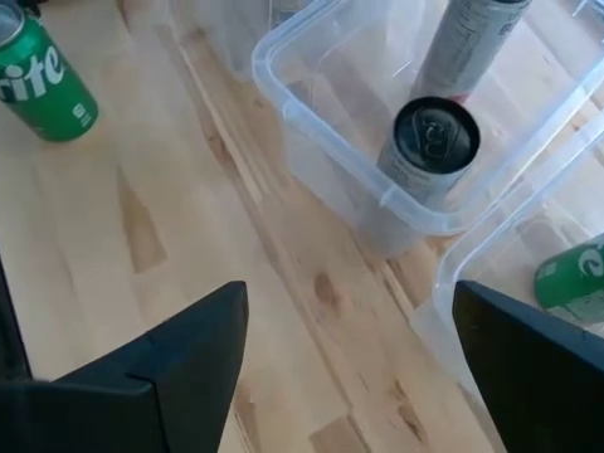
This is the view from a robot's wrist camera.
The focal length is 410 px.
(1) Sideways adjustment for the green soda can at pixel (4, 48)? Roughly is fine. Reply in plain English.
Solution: It comes to 10 in left.
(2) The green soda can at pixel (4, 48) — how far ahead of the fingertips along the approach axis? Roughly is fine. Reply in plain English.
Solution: About 9 in, forward only.
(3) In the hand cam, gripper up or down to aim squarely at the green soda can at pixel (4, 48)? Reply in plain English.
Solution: The answer is up.
